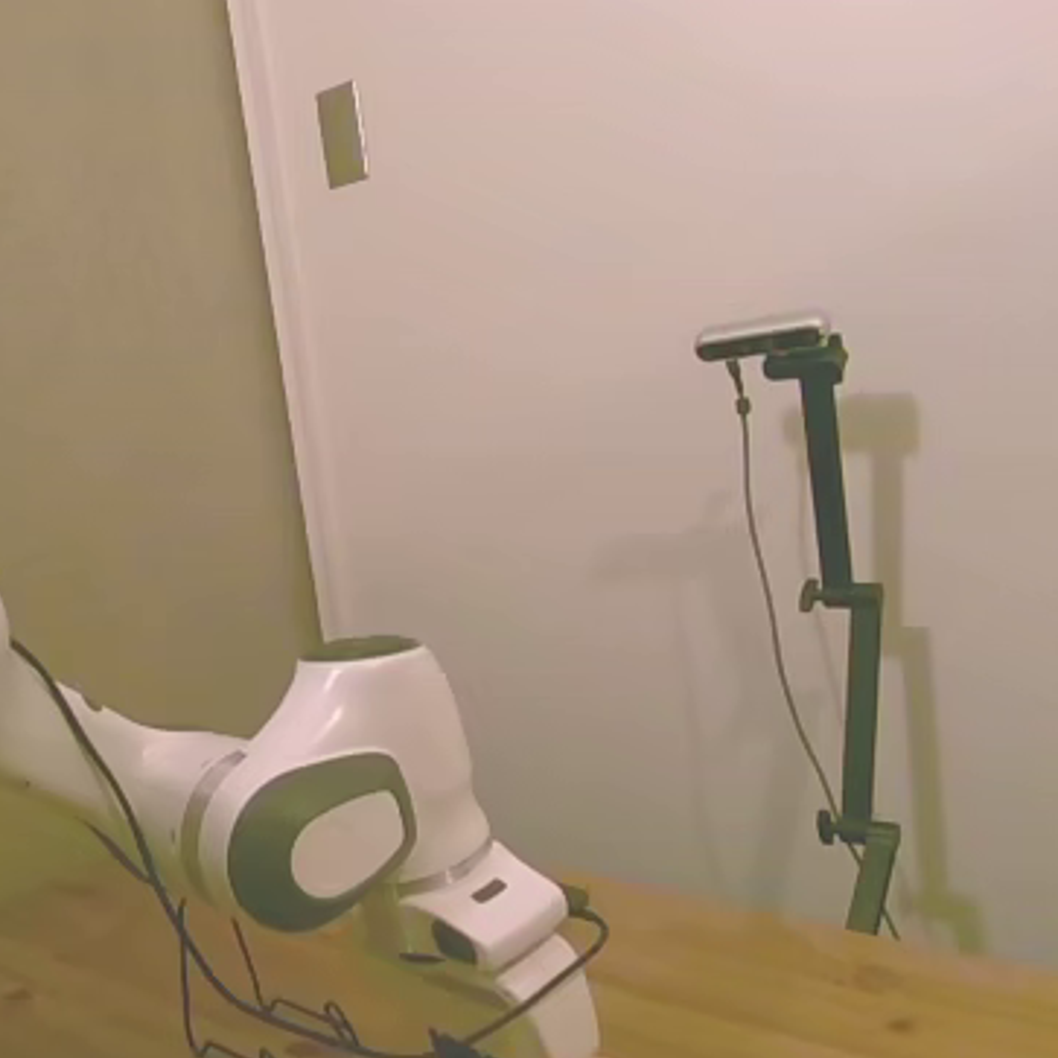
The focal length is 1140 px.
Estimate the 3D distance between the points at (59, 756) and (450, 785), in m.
0.211
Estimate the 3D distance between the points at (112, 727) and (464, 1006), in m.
0.261
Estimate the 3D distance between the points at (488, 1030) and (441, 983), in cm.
4.0
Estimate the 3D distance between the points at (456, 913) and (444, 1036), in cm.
13.7
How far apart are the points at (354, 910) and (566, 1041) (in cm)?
17.2
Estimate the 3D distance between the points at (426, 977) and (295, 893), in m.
0.164
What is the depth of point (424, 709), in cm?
62.0
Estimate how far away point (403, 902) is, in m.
0.638
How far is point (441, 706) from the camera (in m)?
0.630
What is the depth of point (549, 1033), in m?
0.612
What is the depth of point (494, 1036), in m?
0.656
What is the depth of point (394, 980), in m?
0.725
